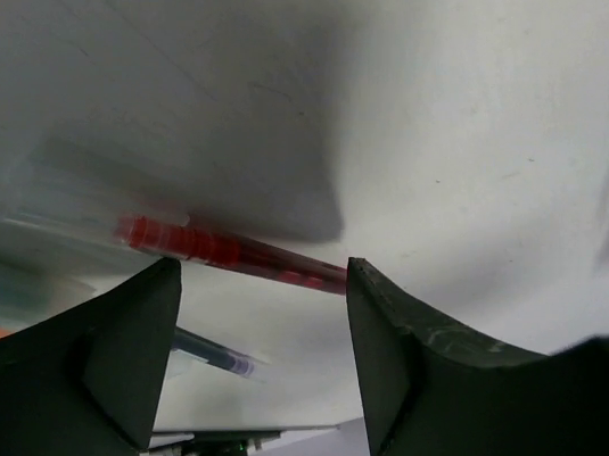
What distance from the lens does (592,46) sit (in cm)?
10.8

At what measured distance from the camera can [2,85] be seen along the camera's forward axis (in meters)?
0.08

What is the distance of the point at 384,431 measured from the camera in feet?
0.31

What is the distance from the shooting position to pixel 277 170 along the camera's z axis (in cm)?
11.9

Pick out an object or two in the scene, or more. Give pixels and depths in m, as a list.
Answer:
- red pen (230, 251): 0.139 m

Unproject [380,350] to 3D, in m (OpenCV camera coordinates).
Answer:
(0.016, 0.026, 0.096)

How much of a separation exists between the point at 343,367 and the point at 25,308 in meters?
0.29

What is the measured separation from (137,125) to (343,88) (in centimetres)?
4.6

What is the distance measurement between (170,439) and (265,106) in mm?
498

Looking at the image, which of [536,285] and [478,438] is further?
[536,285]

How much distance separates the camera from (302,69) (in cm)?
9.2

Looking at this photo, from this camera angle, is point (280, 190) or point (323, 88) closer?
point (323, 88)

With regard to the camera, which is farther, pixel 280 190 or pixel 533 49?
pixel 280 190

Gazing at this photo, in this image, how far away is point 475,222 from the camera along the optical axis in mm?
181

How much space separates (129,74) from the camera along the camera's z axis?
0.08 meters

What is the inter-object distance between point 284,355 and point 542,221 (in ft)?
0.56

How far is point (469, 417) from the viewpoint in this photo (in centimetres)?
5.6

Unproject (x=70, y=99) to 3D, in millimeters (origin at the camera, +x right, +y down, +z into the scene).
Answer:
(-46, -25, 83)
